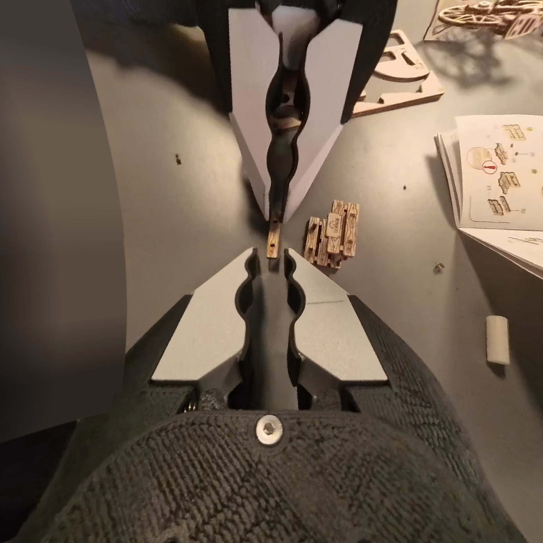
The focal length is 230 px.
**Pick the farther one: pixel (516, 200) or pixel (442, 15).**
pixel (442, 15)

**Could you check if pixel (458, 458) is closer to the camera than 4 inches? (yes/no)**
Yes

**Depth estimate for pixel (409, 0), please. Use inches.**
9.7

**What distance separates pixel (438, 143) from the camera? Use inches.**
7.5

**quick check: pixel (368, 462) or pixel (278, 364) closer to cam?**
pixel (368, 462)

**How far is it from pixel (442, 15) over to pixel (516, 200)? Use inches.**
7.5

